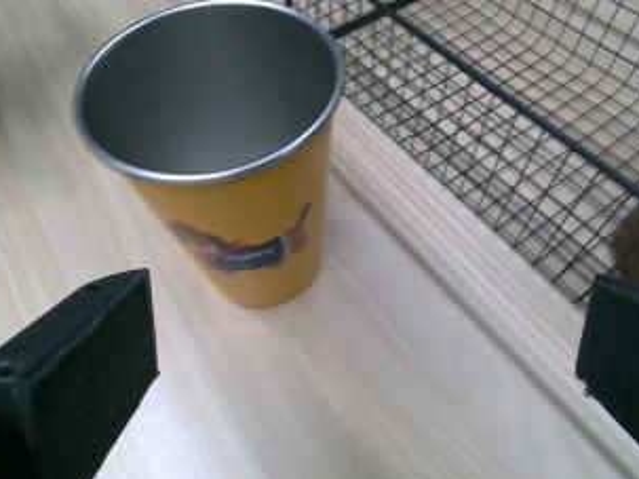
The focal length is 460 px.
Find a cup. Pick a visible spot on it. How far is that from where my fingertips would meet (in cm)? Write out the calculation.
Where the fingertips would meet: at (356, 279), depth ≈ 11.2 cm
Cup: at (209, 89), depth ≈ 18.8 cm
Ahead = object depth − fingertip depth = 18.8 − 11.2 = 7.6 cm
Right of the fingertips ≈ -5.4 cm
Down from the fingertips ≈ -7.4 cm
Total distance = √(ahead² + right² + down²) = √(7.6² + (-5.4)² + (-7.4)²) = 11.9 cm
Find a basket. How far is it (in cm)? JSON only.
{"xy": [543, 98], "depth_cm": 28.8}
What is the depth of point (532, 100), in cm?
28.8
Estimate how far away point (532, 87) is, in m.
0.295
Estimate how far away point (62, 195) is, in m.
0.270
